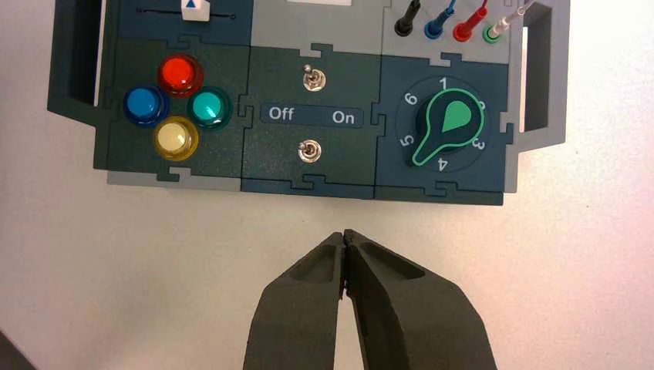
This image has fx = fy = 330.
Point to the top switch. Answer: (311, 78)
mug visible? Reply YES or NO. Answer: NO
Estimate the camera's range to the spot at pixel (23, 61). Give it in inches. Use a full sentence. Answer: Measured from the camera, the spot at pixel (23, 61) is 12.8in away.
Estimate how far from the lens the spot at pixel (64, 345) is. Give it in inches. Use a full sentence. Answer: The range from the camera to the spot at pixel (64, 345) is 12.7in.
